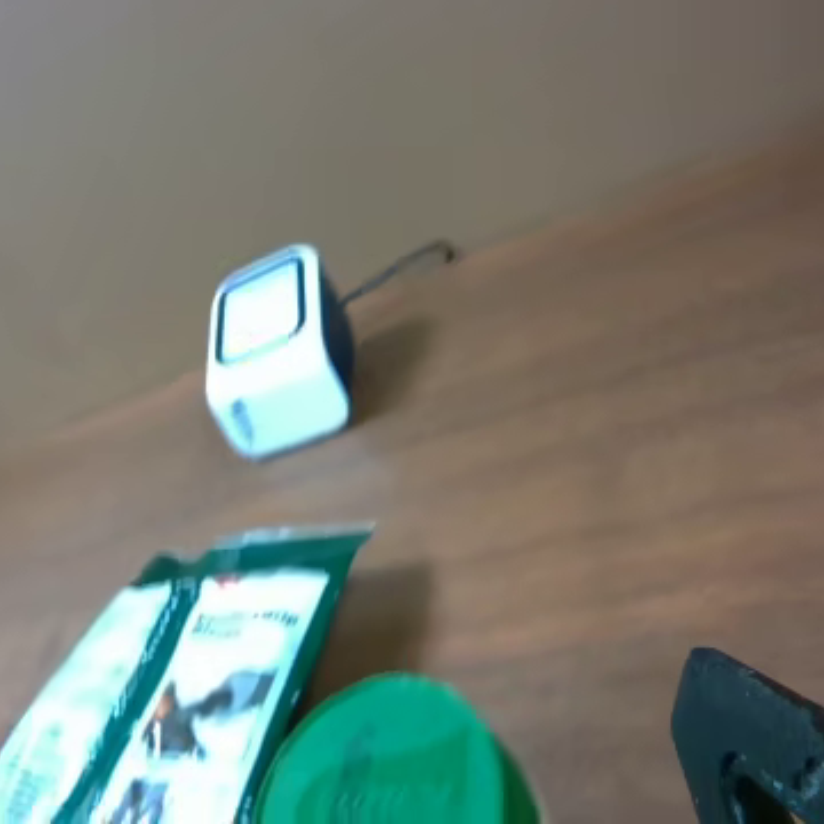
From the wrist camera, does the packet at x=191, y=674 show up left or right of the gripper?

left

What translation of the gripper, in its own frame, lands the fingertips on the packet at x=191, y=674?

Left 52 mm, down 148 mm, forward 154 mm

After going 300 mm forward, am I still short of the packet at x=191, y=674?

No

